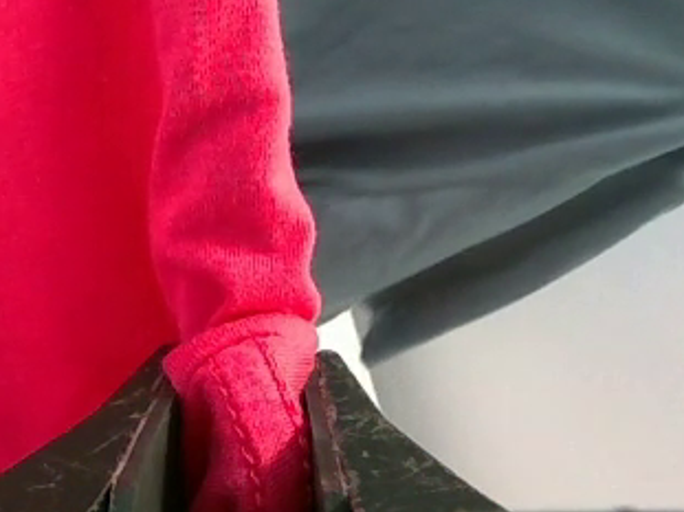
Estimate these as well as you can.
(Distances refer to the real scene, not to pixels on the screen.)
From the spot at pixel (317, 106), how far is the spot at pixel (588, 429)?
That's roughly 44.6 cm.
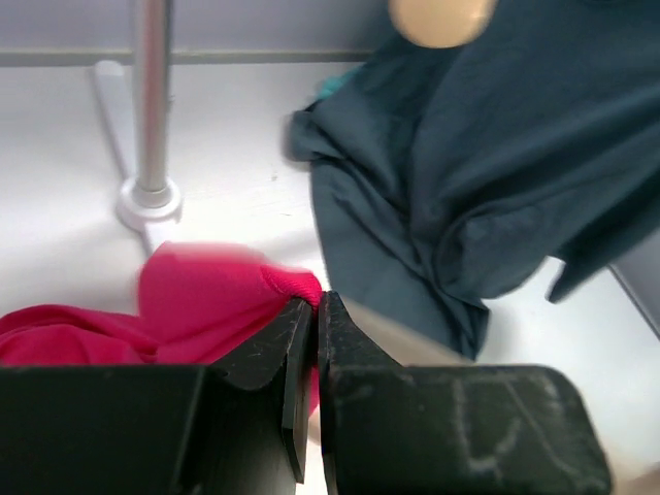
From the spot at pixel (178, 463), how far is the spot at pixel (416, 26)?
That's roughly 12.8 cm.
